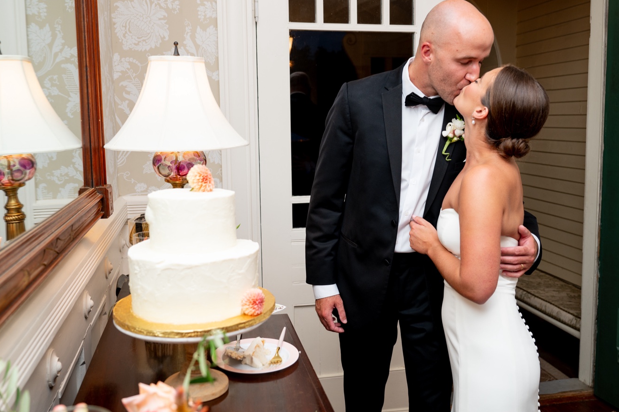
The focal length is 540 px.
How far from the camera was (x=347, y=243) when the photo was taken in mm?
1970

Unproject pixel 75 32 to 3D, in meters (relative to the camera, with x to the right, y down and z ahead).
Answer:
(-0.70, -0.52, 1.59)

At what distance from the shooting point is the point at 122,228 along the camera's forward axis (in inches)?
91.3

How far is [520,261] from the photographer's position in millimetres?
1676

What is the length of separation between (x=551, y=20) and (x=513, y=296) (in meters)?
3.88

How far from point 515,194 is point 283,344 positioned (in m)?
0.81

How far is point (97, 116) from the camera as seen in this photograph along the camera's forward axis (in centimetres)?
188

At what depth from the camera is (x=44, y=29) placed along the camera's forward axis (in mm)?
1206

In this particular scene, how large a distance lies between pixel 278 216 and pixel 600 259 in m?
1.84

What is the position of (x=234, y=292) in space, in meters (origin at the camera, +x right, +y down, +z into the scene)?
(-0.15, 0.17, 1.08)

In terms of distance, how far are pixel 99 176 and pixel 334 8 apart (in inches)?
56.9

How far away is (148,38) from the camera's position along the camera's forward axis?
2.48 metres

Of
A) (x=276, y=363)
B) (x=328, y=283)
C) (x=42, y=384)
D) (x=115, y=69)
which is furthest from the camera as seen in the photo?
(x=115, y=69)

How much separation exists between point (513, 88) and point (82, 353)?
137 cm

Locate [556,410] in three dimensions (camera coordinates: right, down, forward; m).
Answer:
(1.33, 1.10, 2.96)

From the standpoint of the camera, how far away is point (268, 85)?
103 inches

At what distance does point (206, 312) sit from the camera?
1054 mm

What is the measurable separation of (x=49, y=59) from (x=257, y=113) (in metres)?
1.41

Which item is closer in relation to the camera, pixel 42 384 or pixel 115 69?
pixel 42 384

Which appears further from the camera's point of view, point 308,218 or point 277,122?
point 277,122

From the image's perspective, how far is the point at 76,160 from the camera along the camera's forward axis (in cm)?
153

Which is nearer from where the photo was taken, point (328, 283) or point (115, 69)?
point (328, 283)

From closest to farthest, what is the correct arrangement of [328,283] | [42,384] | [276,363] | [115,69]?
[42,384] → [276,363] → [328,283] → [115,69]
